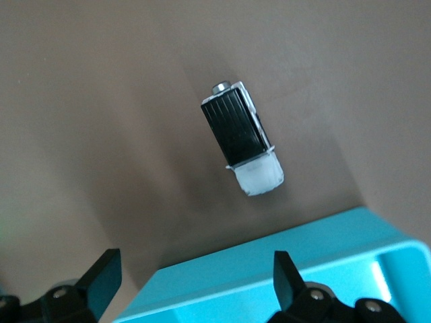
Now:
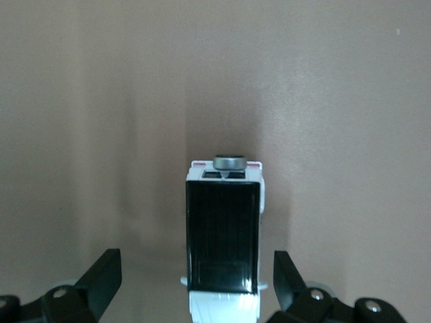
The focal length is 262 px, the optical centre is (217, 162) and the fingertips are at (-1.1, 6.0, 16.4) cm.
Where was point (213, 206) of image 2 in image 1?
[220, 112]
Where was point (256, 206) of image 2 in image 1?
[242, 100]
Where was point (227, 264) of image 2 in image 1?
[242, 140]
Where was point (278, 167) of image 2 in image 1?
[254, 82]
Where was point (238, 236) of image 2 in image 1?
[240, 122]
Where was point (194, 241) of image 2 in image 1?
[220, 138]
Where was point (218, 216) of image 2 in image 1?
[225, 116]
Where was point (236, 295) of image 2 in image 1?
[257, 157]
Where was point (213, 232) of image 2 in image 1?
[227, 126]
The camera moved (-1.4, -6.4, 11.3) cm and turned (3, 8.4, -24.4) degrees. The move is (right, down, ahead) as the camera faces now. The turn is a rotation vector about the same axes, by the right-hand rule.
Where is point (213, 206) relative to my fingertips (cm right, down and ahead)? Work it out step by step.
Match in image 1: (220, 112)
Lens distortion: small
With the camera's turn undone = (220, 112) rotated by (-3, -8.4, 24.4) degrees = (200, 123)
Shift in y = 123 - 206 = -83 px
Pixels from centre = 123 - 162 = -39 px
Depth = (focal length · move down - pixels from centre · move ahead) / shift = (262 · (-6.4) - (-39) · 11.3) / (-83) = (-1676.8 - (-440.7)) / (-83) = -1236.1 / (-83) = 14.9 cm
Right of the camera = (x - centre x) · depth / focal length = (213 - 217) · 14.9 / 262 = -0.2 cm
Down from the camera = (y - centre y) · depth / focal length = (206 - 162) · 14.9 / 262 = 2.5 cm
From the fingertips = (right, down, depth) - fingertips = (-0.2, 2.5, 14.9) - (-1.1, 6.0, 16.4) = (0.9, -3.5, -1.5) cm
Would the fingertips close on that exact spot? no
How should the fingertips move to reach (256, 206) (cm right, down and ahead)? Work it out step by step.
Match in image 1: (242, 100)
Lens distortion: small
With the camera's turn undone = (242, 100) rotated by (-3, -8.4, 24.4) degrees = (225, 122)
Shift in y = 122 - 206 = -84 px
Pixels from centre = 122 - 162 = -40 px
Depth = (focal length · move down - pixels from centre · move ahead) / shift = (262 · (-6.4) - (-40) · 11.3) / (-84) = (-1676.8 - (-452)) / (-84) = -1224.8 / (-84) = 14.6 cm
Right of the camera = (x - centre x) · depth / focal length = (256 - 217) · 14.6 / 262 = 2.2 cm
Down from the camera = (y - centre y) · depth / focal length = (206 - 162) · 14.6 / 262 = 2.5 cm
From the fingertips = (right, down, depth) - fingertips = (2.2, 2.5, 14.6) - (-1.1, 6.0, 16.4) = (3.3, -3.5, -1.8) cm
Would the fingertips close on that exact spot? no
